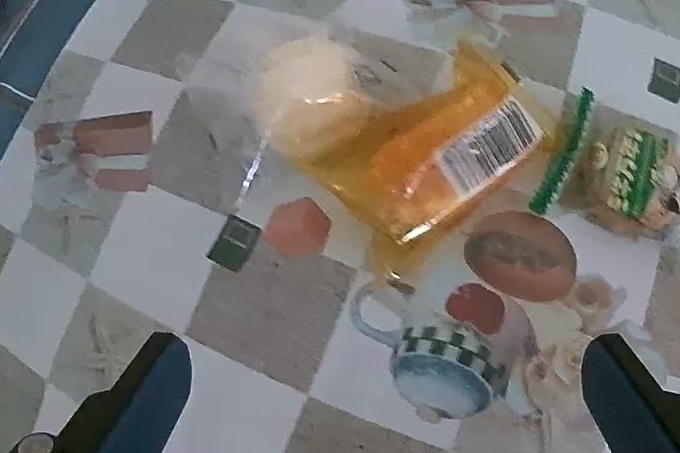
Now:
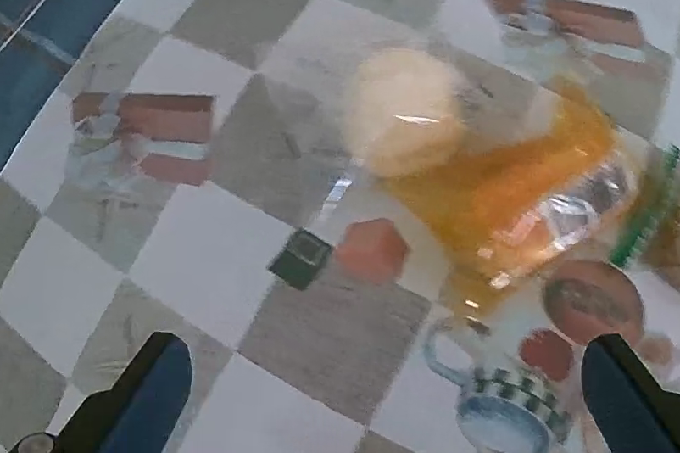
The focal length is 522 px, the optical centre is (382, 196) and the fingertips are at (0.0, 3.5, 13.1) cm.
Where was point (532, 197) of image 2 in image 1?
[426, 154]
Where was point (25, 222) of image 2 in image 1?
[2, 246]
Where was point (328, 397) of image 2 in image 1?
[270, 369]
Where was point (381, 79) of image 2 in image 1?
[281, 67]
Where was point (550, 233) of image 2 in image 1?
[451, 186]
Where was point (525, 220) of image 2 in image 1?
[421, 176]
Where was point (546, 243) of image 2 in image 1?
[448, 196]
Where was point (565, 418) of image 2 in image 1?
[502, 370]
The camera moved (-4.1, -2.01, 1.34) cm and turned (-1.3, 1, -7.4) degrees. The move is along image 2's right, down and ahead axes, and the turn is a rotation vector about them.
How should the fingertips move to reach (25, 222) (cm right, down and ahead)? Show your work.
Match in image 1: (2, 246)
Lens distortion: too large to triangulate
Estimated depth ≈ 23.7 cm
Right of the camera ≈ -19.6 cm
Down from the camera ≈ 1.4 cm
From the fingertips = (right, down, depth) - fingertips = (-19.6, 1.4, 23.7) - (0.0, 3.5, 13.1) = (-19.6, -2.1, 10.6) cm
Would closing now pinch that exact spot? no
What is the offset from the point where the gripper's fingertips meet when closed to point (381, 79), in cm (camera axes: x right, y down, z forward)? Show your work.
Match in image 1: (281, 67)
Lens distortion: small
With the camera's turn undone = (281, 67) rotated by (1.3, -1, 7.4) degrees = (289, 41)
Disparity in x = 289 - 381 = -92 px
Pixels from centre = 289 - 382 = -93 px
Depth = (focal length × move right - pixels from centre × move ahead) / disparity = (522 × (-4.1) - (-93) × 1.34) / (-92) = (-2140.2 - (-124.62)) / (-92) = -2015.58 / (-92) = 21.9 cm
Right of the camera = (x - centre x) × depth / focal length = (381 - 382) × 21.9 / 522 = 0.0 cm
Down from the camera = (y - centre y) × depth / focal length = (79 - 196) × 21.9 / 522 = -4.9 cm
From the fingertips = (right, down, depth) - fingertips = (0.0, -4.9, 21.9) - (0.0, 3.5, 13.1) = (0.0, -8.4, 8.8) cm
Would closing now pinch that exact spot? no
